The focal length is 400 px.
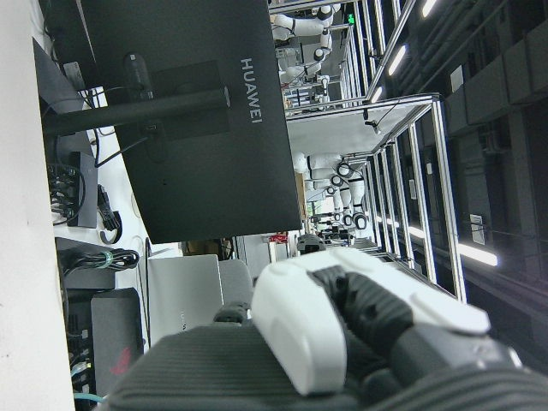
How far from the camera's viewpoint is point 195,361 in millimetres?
93

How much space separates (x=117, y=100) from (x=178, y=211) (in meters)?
0.237

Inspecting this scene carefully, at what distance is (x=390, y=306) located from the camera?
0.091m

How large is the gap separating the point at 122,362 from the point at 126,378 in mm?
753

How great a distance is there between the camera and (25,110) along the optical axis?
1.720 ft

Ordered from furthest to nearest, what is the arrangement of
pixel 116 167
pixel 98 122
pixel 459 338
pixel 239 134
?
1. pixel 116 167
2. pixel 239 134
3. pixel 98 122
4. pixel 459 338

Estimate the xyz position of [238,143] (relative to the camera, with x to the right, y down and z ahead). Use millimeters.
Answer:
(-66, -117, 713)

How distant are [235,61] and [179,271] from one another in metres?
0.519

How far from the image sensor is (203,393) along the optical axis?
8.4cm

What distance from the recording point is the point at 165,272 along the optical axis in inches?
37.63

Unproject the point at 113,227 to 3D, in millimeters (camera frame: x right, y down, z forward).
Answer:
(-336, 39, 825)

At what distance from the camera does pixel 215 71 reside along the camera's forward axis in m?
0.668

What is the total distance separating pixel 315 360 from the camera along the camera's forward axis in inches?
3.10

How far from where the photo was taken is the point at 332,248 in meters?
0.138

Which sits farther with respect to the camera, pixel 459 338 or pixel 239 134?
pixel 239 134

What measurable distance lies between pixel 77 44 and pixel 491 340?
832 millimetres

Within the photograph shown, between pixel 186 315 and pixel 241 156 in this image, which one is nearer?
pixel 241 156

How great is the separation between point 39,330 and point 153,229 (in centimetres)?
35.1

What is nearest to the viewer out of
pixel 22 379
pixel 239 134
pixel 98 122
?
pixel 22 379

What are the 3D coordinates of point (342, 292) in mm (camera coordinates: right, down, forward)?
(17, 22, 102)

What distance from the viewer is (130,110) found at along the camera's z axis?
2.038 feet

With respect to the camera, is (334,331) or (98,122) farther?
(98,122)

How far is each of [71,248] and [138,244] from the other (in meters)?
0.289
